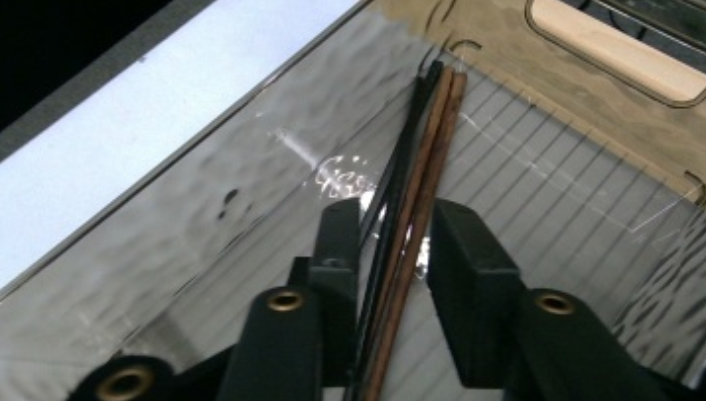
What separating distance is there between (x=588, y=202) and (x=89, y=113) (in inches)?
11.06

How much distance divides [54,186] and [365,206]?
0.576 ft

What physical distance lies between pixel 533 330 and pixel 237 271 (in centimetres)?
16.4

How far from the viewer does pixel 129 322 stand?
0.189 metres

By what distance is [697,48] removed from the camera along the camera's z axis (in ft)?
0.534

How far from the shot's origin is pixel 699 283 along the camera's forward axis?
0.451 ft

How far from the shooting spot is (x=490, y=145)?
219mm

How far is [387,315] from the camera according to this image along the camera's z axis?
187 millimetres

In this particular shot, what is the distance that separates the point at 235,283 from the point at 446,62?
165mm

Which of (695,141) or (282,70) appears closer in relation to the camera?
(282,70)

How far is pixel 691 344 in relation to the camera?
11.0 cm

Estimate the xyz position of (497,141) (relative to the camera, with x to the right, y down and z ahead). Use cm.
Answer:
(7.4, -3.0, 21.9)

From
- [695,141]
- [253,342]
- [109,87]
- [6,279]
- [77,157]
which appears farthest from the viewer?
[109,87]

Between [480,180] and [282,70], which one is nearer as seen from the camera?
[282,70]

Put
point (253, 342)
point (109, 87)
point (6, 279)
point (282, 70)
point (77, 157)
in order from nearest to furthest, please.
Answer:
point (253, 342)
point (282, 70)
point (6, 279)
point (77, 157)
point (109, 87)

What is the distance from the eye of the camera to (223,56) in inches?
10.41

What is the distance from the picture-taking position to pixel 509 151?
21.6 centimetres

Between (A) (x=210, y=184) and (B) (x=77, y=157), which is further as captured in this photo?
(B) (x=77, y=157)

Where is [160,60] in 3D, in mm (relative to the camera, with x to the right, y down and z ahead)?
(-121, -88, 269)

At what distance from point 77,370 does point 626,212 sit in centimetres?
24.9

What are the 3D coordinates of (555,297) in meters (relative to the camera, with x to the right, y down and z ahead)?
(0.033, 0.016, 0.069)

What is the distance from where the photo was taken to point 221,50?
26.7cm

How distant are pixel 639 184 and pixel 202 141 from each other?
19.7 cm
